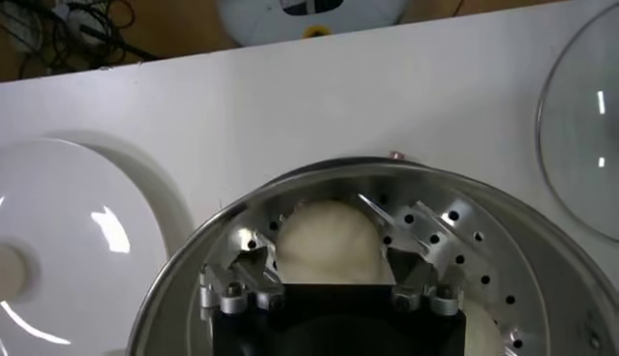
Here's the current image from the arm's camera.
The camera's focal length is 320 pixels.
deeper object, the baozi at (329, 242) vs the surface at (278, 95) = the surface at (278, 95)
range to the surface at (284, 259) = 9.3 in
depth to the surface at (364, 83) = 14.9 in
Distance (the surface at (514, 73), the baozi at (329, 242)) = 12.2 in
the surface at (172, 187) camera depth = 15.8 in
